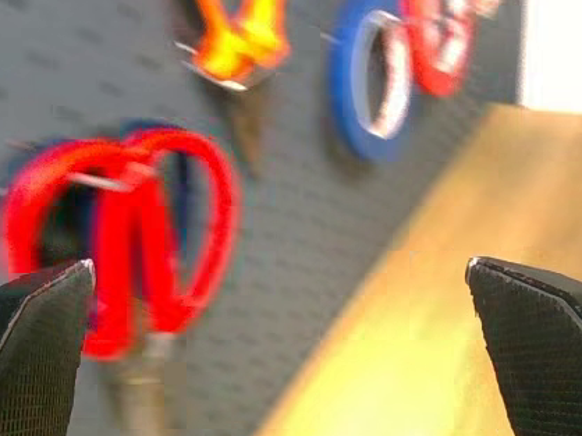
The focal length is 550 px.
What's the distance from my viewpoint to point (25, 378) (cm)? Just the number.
7.0
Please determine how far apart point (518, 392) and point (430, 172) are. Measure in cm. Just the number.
49.6
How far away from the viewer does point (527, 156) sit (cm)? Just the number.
60.0
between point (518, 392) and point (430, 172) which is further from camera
point (430, 172)
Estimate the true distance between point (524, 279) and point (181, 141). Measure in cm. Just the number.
15.6
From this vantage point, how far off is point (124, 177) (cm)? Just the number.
19.7
